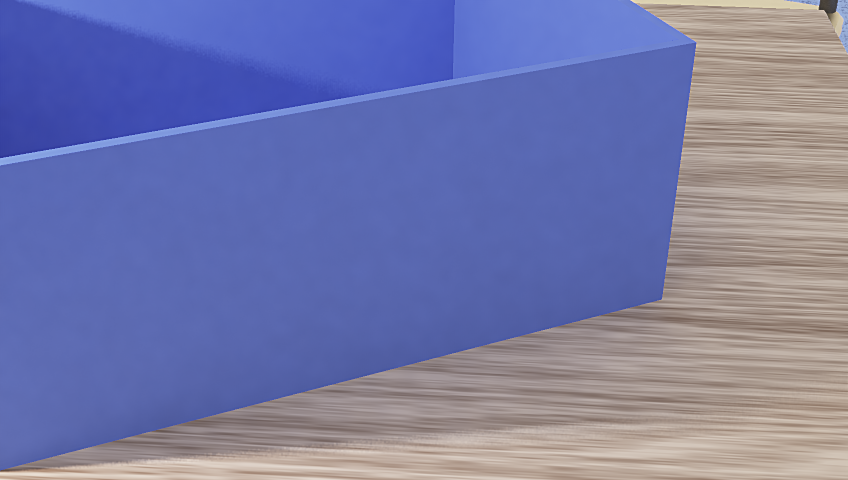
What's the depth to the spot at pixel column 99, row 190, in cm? 58.7
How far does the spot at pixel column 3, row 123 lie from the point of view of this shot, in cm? 85.9
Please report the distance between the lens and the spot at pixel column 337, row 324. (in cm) 68.4
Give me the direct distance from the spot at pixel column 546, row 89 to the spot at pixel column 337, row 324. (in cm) 16.8
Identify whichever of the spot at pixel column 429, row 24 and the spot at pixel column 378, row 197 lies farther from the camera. spot at pixel column 429, row 24
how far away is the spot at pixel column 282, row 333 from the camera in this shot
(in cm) 67.1
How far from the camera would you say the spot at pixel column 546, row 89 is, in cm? 66.3
